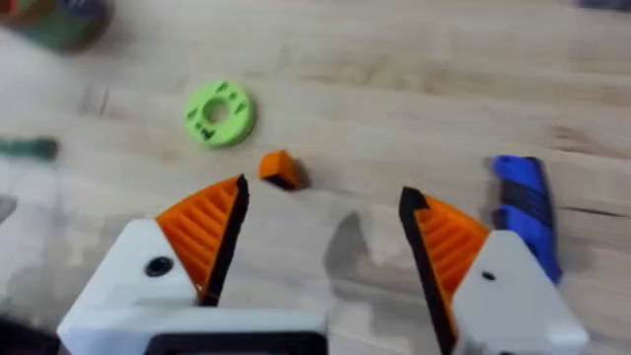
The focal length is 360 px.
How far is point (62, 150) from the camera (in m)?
0.50
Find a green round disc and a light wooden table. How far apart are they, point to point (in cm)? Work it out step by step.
Green round disc: at (219, 112), depth ≈ 46.1 cm
Light wooden table: at (395, 89), depth ≈ 42.6 cm
Gap in the image plane ≈ 21.9 cm
Depth gap = 46.1 - 42.6 = 3.5 cm
Distance = √(gap in the image plane² + depth gap²) = √(21.9² + 3.5²) = 22.2 cm
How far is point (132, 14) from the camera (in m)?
0.54
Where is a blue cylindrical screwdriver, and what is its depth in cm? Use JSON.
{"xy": [528, 213], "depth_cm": 33.3}
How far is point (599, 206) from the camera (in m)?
0.35
